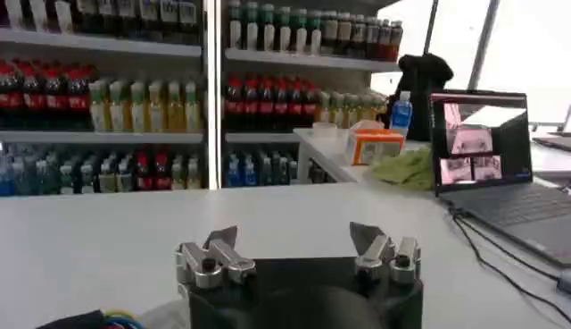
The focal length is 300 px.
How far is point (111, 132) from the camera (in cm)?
119.5
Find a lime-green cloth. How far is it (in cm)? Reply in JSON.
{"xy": [405, 171], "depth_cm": 71.9}
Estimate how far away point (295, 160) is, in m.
1.519
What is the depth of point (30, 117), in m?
1.129
